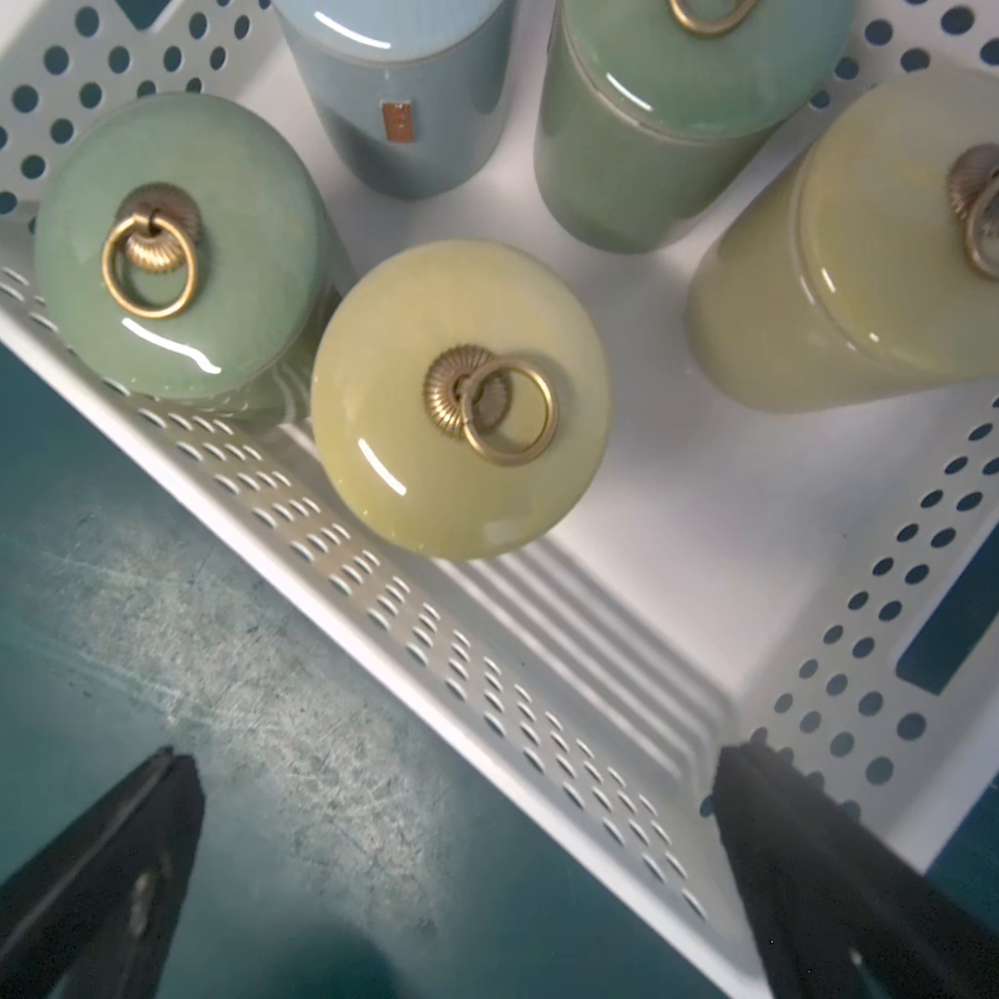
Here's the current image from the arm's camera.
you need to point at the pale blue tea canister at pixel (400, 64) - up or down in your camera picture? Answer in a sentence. Go up to aim at the pale blue tea canister at pixel (400, 64).
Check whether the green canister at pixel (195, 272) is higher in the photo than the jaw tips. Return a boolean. True.
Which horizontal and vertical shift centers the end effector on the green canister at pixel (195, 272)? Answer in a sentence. 6.4 cm to the left and 6.8 cm up should do it.
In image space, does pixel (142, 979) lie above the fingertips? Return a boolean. False.
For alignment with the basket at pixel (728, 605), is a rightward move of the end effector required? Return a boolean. True
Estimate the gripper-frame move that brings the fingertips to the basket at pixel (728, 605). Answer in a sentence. In the end effector's own frame, reaching the basket at pixel (728, 605) takes a move of 11.5 cm to the right, 6.0 cm down and 12.4 cm forward.
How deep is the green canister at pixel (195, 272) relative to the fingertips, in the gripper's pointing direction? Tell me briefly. 8.2 cm or so.
